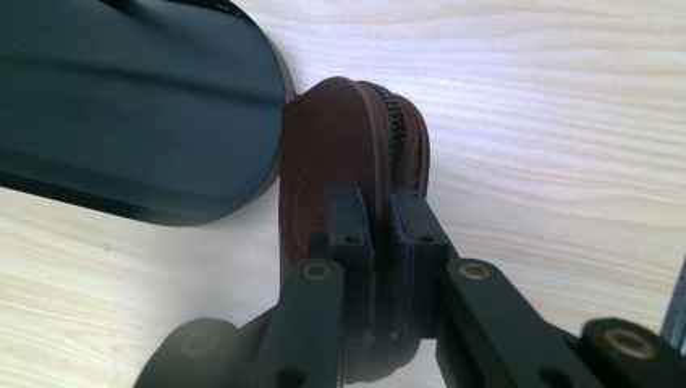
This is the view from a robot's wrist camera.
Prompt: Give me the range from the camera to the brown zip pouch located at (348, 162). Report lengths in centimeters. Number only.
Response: 10.7

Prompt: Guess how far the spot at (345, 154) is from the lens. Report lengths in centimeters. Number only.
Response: 10.9

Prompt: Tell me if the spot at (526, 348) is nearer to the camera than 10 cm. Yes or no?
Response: Yes.

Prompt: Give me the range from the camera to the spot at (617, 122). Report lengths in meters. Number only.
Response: 0.221

